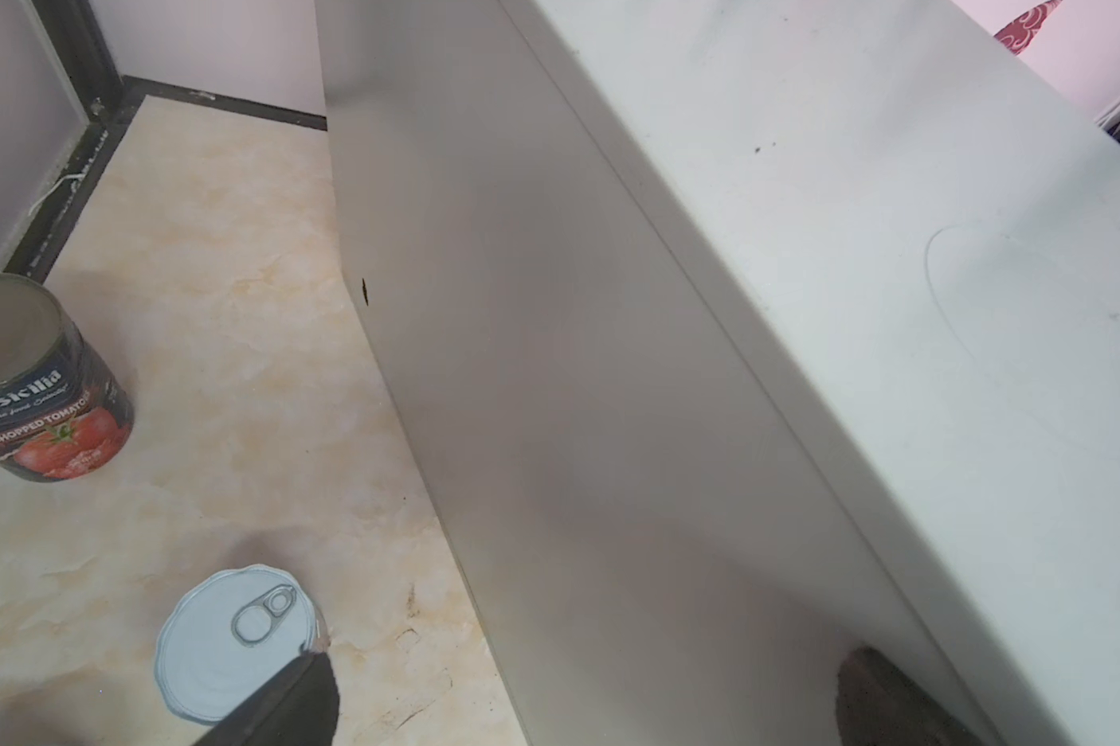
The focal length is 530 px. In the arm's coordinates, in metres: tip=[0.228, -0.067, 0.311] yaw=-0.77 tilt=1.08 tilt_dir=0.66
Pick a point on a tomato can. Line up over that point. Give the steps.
Tomato can: pixel (17, 388)
Going straight down, the gripper lands at: (453, 744)
Gap right in the image ≈ -0.252 m
Gap up in the image ≈ 0.143 m
Image right, in the arm's axes = (cos(yaw), sin(yaw)) = (cos(-0.77), sin(-0.77)) = (0.718, -0.696)
Image up, in the arm's axes = (-sin(yaw), cos(yaw)) = (0.696, 0.718)
Move = gap right · image right + gap up · image up = -0.252 · (0.718, -0.696) + 0.143 · (0.696, 0.718) = (-0.081, 0.278) m
Goal = tip + move = (0.228, -0.067) + (-0.081, 0.278) = (0.147, 0.211) m
Distance to move = √((-0.081)² + 0.278²) = 0.290 m
Lined up already (within 0.02 m)? 0.290 ≥ 0.02, so no
